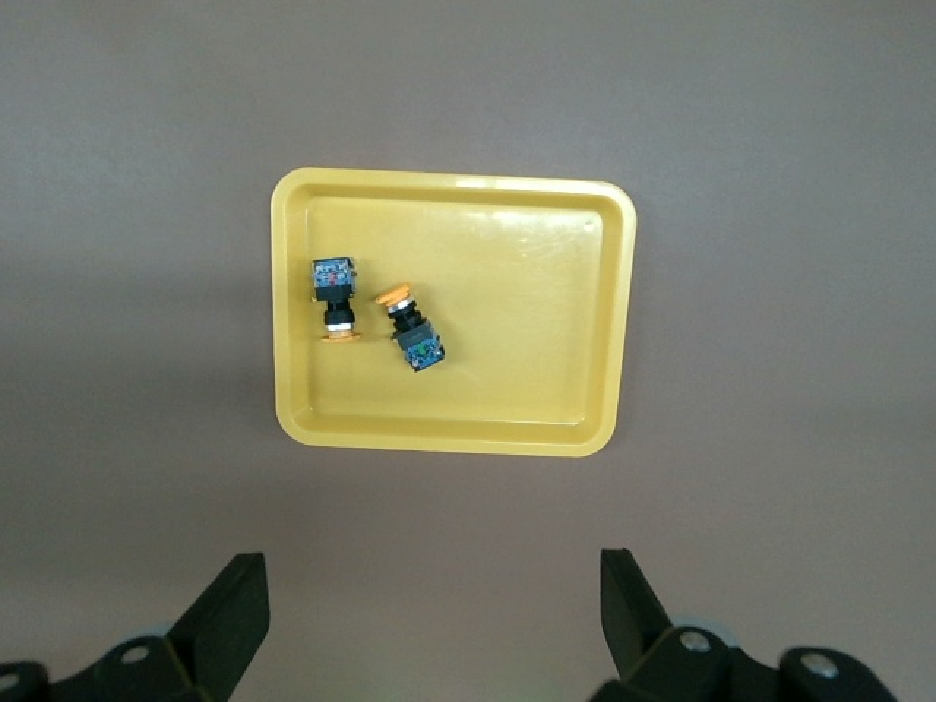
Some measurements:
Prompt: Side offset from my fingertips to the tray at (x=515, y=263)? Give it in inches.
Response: right: 2.2

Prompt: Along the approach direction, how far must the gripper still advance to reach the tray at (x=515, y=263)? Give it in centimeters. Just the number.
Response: 39.8

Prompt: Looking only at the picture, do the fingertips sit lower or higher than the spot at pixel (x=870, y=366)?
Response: lower

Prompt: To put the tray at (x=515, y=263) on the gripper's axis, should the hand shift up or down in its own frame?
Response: up

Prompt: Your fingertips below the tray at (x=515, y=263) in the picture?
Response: yes

